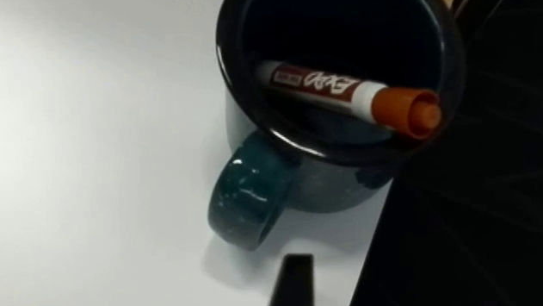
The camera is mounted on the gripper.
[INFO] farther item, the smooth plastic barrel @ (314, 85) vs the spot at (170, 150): spot at (170, 150)
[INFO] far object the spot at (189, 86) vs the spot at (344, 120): spot at (189, 86)
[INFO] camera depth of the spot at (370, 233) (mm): 331
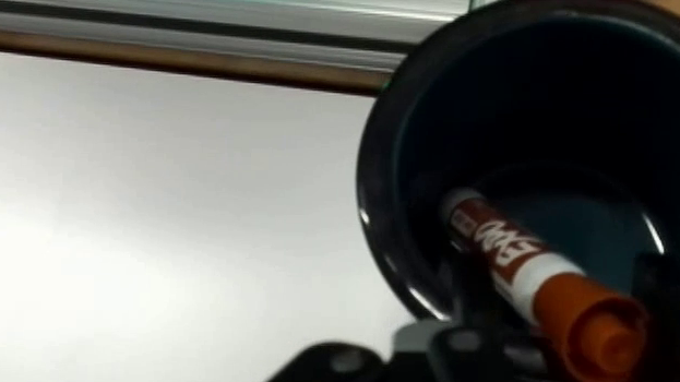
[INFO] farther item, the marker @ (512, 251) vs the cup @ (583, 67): cup
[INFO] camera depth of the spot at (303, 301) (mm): 279
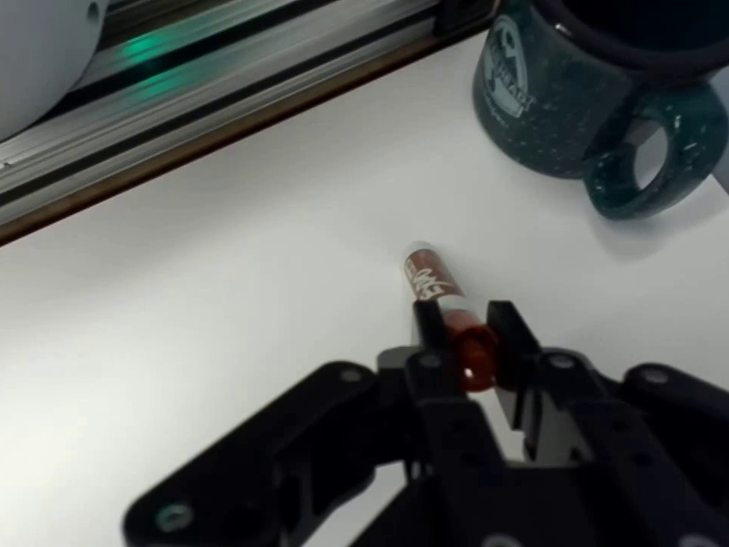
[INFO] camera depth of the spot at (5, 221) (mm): 252
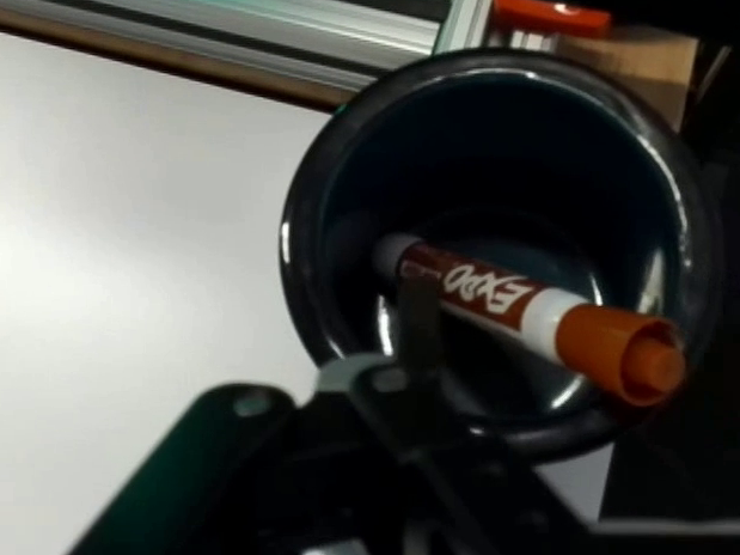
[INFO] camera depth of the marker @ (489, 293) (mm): 219
